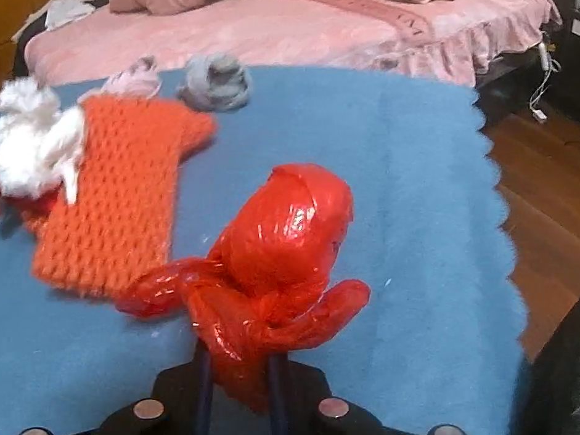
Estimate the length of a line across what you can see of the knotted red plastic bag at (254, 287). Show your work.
Actual span ≈ 6.3 cm
Edges: (202, 343), (349, 188)
Span in pixels = √((349 − 202)² + (343 − 188)²) = 214 px
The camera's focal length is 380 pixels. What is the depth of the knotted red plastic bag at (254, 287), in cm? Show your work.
Distance from the camera = focal length × actual span / span in pixels = 380 × 6.3 / 214 = 11.2 cm
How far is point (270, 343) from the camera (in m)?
0.10
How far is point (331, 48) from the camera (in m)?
0.57
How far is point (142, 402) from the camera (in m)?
0.08
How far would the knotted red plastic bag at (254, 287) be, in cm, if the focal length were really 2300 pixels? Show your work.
Distance from the camera = focal length × actual span / span in pixels = 2300 × 6.3 / 214 = 67.7 cm
